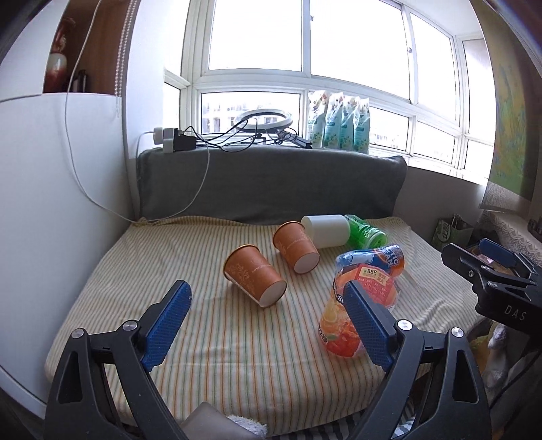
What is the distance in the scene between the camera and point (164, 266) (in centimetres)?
37.3

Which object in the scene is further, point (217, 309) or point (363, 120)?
point (363, 120)

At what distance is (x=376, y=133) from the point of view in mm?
1282

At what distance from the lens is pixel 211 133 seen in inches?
47.74

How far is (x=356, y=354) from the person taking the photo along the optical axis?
0.207m

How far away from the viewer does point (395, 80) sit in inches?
42.69

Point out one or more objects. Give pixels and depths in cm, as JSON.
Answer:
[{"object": "striped cushion", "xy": [217, 352], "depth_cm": 21.9}, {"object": "green bottle", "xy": [366, 234], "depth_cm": 40.1}, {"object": "grey backrest", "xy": [271, 186], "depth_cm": 56.4}, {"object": "white cup", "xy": [327, 230], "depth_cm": 41.8}]

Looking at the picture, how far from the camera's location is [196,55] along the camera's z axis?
0.916 metres

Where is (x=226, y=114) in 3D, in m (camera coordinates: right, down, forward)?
(-0.263, -0.705, 1.182)

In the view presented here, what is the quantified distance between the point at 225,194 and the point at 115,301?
1.268 ft

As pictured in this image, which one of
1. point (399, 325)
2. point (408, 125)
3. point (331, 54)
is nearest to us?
point (399, 325)

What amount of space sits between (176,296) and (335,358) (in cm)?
22.1

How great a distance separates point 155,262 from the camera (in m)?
0.383

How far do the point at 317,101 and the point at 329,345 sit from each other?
0.748 meters

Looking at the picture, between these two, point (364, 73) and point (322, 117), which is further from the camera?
point (364, 73)

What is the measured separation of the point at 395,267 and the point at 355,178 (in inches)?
13.43

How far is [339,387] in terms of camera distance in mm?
176

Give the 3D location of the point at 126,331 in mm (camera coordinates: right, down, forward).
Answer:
(-57, 43, 62)
